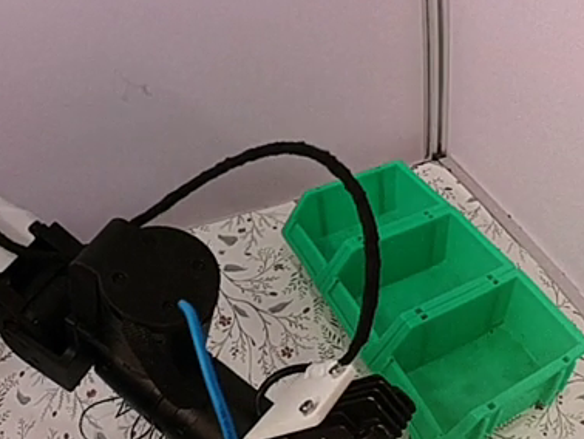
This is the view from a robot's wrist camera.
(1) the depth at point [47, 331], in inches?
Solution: I'd estimate 10.7 inches.
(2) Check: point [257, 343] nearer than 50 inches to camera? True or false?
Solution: True
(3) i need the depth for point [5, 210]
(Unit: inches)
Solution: The camera is 11.5 inches from point [5, 210].
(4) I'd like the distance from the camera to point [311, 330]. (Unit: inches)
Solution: Approximately 23.2 inches.
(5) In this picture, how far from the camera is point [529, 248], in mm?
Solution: About 671 millimetres from the camera.
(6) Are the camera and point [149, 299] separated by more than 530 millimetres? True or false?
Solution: False
